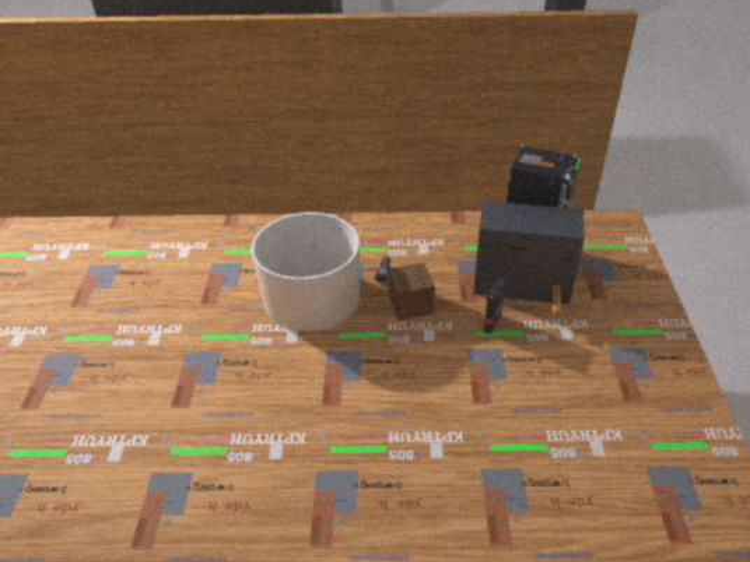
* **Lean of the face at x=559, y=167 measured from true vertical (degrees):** 90
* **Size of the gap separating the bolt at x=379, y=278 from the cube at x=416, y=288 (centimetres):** 2.6
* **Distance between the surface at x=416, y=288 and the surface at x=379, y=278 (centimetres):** 11.3
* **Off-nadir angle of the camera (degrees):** 49
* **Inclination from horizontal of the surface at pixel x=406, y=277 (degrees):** 0
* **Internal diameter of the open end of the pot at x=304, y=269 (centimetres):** 15.6
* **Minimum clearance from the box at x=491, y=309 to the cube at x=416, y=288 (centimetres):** 8.5
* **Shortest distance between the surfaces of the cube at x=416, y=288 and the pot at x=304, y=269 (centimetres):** 4.5
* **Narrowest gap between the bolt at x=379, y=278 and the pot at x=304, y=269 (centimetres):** 2.8
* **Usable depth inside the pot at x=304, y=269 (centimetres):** 10.5
